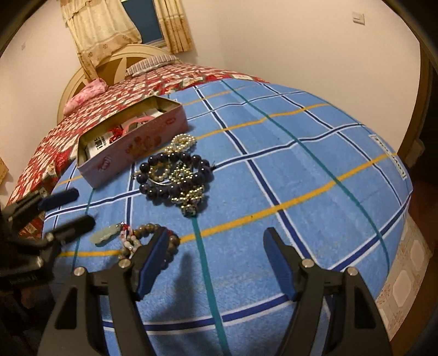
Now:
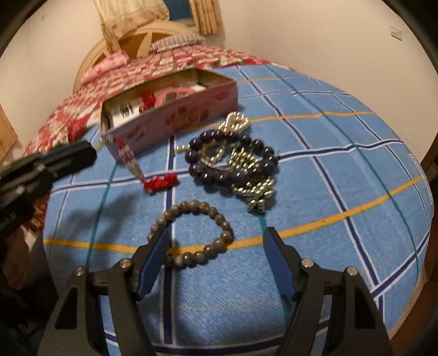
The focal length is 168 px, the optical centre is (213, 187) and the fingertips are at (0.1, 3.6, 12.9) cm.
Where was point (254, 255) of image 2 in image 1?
[186, 249]
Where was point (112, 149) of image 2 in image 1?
[88, 178]
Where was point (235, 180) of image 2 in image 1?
[170, 192]
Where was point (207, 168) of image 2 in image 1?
[155, 185]
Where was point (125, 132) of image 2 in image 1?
[95, 164]
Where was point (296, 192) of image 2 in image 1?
[227, 194]
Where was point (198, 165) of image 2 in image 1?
[146, 184]
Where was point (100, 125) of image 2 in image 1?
[77, 159]
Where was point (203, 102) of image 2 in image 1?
[155, 129]
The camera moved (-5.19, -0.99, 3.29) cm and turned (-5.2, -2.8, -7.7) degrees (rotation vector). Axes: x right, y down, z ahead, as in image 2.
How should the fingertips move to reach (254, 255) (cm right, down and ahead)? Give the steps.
Same point in image 1: (186, 249)
Lens distortion: too large to triangulate
Depth: about 10.9 cm
Right of the camera: about 2.9 cm
Down from the camera: about 4.8 cm
From the fingertips = (right, down, depth) - fingertips = (2.9, 4.8, 10.9) - (0.1, 3.6, 12.9) = (2.8, 1.2, -2.0) cm
Between the fingers? maybe
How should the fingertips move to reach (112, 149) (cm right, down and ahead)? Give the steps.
Same point in image 1: (88, 178)
Lens distortion: too large to triangulate
Depth: about 17.2 cm
Right of the camera: about -12.2 cm
Down from the camera: about -4.6 cm
From the fingertips = (right, down, depth) - fingertips = (-12.2, -4.6, 17.2) - (0.1, 3.6, 12.9) = (-12.3, -8.2, 4.3) cm
Between the fingers? no
